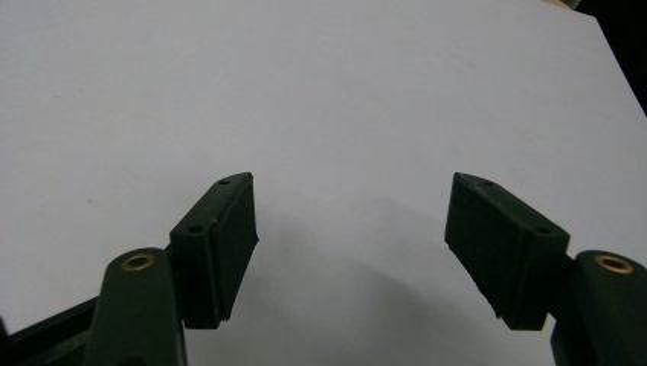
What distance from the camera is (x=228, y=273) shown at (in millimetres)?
74

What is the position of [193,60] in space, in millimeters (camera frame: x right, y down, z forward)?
(-67, -63, 171)

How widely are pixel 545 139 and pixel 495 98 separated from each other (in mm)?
37

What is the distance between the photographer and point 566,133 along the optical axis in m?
0.186

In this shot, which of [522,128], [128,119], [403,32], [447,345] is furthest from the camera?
[403,32]

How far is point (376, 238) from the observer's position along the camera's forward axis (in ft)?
0.408

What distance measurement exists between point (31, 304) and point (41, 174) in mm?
48

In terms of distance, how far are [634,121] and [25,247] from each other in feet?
1.019

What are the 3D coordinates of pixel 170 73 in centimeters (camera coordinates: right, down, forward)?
(-7.5, -5.3, 16.2)

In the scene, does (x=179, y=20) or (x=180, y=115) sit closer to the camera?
(x=180, y=115)

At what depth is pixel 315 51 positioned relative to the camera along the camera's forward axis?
0.636 feet

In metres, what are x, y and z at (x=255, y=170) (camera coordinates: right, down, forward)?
(-0.027, -0.005, 0.135)

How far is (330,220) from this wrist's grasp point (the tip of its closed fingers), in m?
0.017

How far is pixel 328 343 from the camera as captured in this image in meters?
0.100

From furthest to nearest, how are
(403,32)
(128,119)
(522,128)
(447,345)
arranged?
(403,32) > (522,128) > (128,119) > (447,345)

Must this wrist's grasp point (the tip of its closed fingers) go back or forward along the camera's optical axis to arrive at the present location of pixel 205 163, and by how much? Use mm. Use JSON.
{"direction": "forward", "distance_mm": 20}

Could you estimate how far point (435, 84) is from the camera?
0.634ft

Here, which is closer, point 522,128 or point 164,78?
point 164,78

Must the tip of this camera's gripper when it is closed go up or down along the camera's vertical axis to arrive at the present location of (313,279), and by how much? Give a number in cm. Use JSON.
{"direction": "down", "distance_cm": 2.6}

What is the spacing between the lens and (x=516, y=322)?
0.070 m

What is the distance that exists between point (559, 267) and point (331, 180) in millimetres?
86

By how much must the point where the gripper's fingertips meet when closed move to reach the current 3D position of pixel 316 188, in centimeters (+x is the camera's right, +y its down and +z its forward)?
(-1.1, -0.4, 2.2)

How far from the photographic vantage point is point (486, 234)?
7.9cm

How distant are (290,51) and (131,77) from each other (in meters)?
0.083

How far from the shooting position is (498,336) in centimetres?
10.9

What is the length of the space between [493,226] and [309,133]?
9.5 cm

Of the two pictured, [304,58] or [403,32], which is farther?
[403,32]
